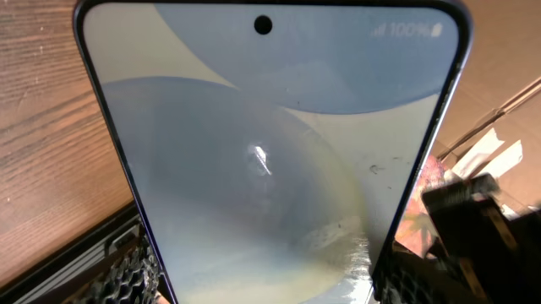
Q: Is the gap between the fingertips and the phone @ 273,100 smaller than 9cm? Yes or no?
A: yes
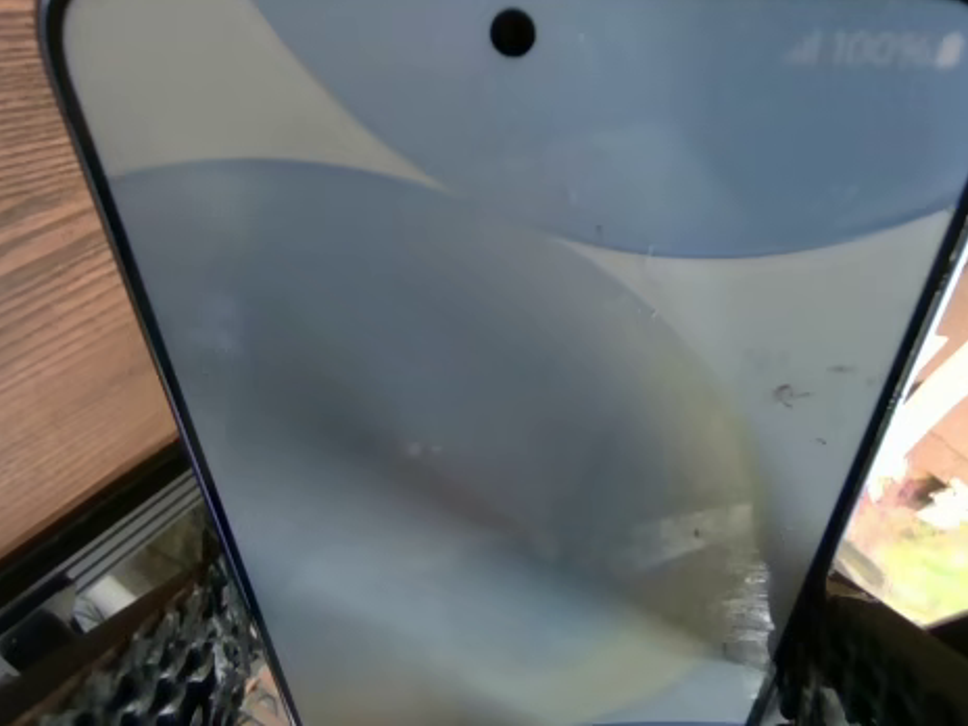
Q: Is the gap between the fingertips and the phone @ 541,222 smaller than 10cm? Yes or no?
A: yes
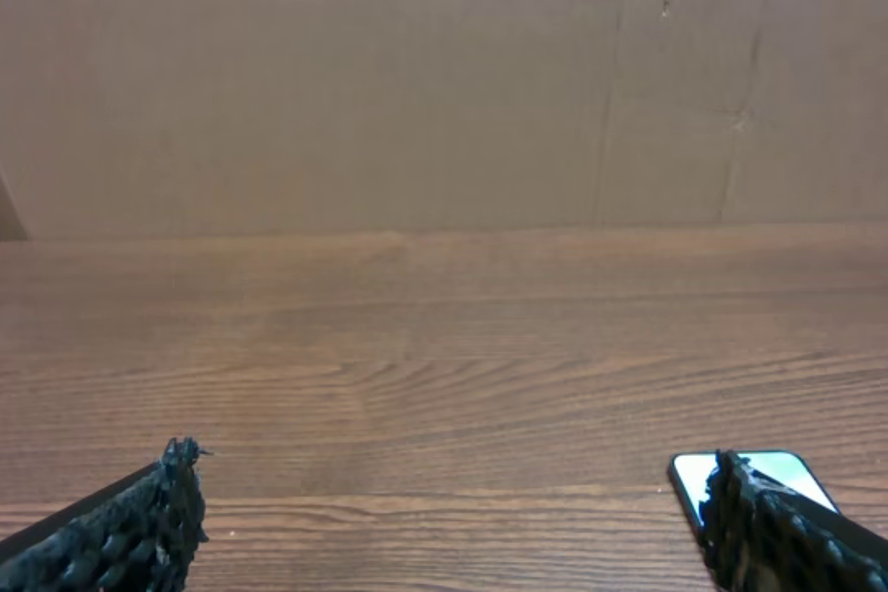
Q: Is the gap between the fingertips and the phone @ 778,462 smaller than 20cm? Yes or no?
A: no
